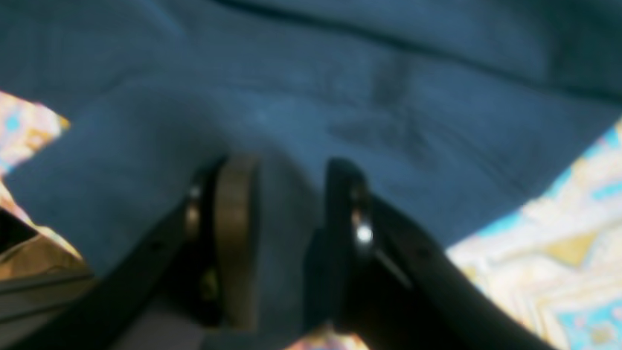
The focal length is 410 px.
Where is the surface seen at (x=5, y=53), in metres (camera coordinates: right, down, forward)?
(-0.180, -0.071, 0.235)

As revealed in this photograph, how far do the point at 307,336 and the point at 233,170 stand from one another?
0.102 metres

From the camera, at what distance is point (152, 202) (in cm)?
19.2

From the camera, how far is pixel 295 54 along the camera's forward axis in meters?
0.193

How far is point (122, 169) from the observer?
197 millimetres

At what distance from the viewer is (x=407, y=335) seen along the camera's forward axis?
76mm

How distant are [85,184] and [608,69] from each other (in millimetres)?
230

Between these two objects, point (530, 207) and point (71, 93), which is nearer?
point (530, 207)

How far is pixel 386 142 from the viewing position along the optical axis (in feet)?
0.583

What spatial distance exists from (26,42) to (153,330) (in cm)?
23.7

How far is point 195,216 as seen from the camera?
3.42 inches

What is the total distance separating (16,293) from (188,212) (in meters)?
0.282

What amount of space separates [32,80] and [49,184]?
7.1 cm

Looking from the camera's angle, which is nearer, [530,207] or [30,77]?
[530,207]

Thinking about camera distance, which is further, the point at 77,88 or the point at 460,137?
the point at 77,88

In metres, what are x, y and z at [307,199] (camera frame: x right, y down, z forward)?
(-0.002, 0.010, 0.162)

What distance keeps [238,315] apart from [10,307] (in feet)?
0.868

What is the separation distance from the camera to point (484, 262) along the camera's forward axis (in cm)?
16.8

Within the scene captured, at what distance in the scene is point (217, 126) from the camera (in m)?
0.183

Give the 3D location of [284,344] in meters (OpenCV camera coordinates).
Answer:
(-0.011, 0.071, 0.165)

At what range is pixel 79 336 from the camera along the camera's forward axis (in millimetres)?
57
